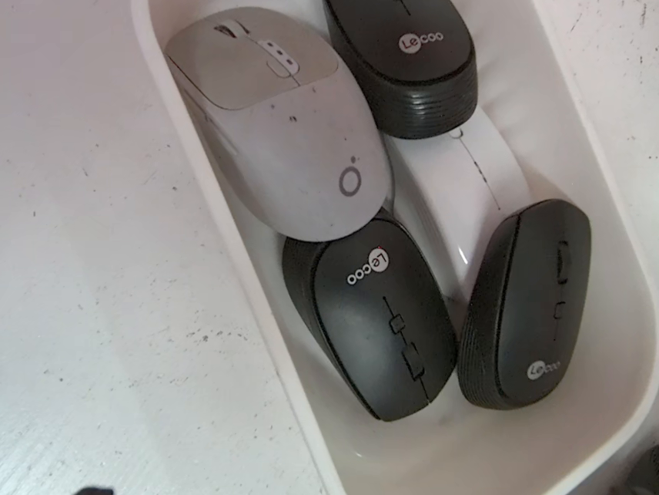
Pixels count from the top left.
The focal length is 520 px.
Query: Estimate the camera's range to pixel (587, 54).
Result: 30.4 cm.
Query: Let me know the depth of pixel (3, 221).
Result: 21.5 cm.
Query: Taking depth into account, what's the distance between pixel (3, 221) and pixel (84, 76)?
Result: 6.6 cm.
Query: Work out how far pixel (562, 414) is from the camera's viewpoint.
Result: 23.8 cm.
